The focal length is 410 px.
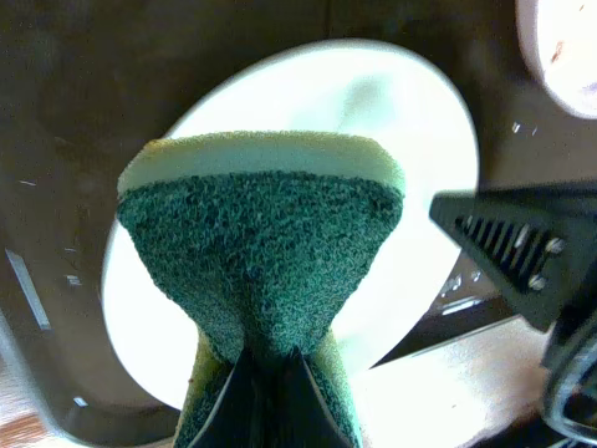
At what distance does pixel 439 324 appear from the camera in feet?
0.969

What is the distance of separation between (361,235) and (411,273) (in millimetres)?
177

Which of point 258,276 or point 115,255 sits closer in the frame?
point 258,276

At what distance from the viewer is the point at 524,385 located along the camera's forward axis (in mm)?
409

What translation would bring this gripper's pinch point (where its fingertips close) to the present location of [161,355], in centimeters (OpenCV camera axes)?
(-6.3, 3.3, 10.5)

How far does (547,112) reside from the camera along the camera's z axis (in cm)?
24.4

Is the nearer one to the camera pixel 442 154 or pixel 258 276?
pixel 258 276

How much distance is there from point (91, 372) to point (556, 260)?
22.9 cm

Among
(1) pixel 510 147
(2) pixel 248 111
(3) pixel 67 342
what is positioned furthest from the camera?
(1) pixel 510 147

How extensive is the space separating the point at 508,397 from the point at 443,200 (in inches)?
11.60

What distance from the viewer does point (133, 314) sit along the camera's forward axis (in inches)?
7.10

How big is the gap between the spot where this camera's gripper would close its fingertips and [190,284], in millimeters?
29

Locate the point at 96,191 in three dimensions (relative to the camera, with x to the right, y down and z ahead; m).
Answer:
(-0.083, -0.014, 0.160)

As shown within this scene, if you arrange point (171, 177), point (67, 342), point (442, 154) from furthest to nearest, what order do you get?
point (442, 154) → point (67, 342) → point (171, 177)

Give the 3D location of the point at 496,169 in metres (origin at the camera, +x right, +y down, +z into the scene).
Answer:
(0.119, -0.032, 0.249)

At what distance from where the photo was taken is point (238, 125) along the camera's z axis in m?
0.166

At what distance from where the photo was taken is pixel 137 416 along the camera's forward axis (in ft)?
0.737

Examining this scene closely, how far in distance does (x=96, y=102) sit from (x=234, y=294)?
4.23 inches

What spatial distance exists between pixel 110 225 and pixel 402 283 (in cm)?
16.8

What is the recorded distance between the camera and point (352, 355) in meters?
0.260

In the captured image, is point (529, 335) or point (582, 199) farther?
point (529, 335)

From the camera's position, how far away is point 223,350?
9.2cm

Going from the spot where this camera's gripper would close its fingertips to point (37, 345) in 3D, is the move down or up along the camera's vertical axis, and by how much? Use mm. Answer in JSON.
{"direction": "down", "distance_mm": 22}

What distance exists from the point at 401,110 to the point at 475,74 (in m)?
0.052

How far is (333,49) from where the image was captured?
0.521 ft

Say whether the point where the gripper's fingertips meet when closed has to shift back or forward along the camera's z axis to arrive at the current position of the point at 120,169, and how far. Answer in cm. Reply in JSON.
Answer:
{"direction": "forward", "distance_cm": 6.5}

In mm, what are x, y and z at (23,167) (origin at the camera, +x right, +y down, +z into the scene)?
(-104, -21, 145)
